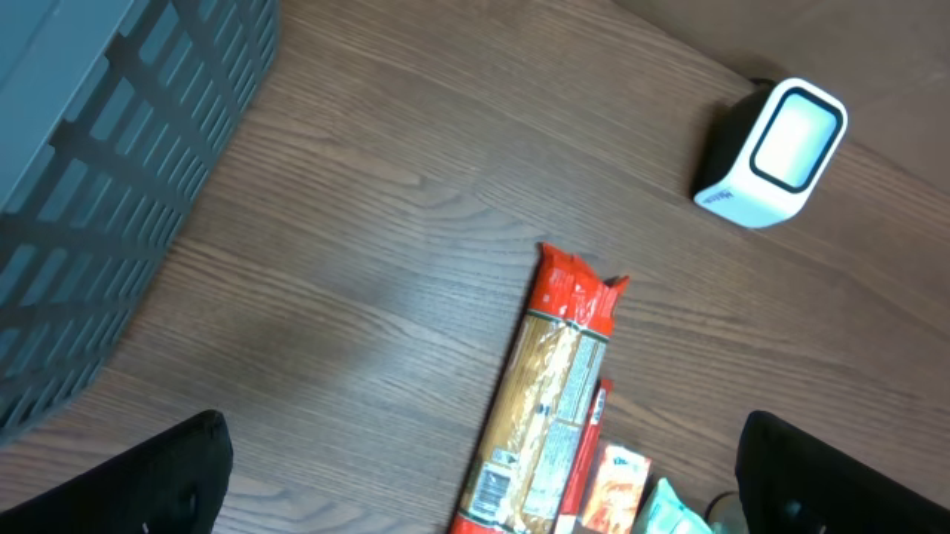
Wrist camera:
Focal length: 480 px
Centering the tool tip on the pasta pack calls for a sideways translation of 7cm to the right.
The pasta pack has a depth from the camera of 42cm.
